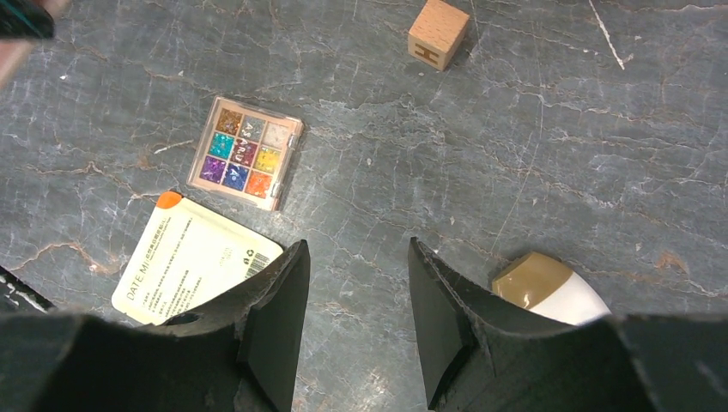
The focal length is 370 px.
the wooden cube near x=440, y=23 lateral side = right
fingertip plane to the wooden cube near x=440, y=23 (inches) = 6.4
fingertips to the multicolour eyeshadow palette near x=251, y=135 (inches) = 6.6
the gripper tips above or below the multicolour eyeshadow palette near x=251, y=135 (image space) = below
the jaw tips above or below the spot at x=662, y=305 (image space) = above
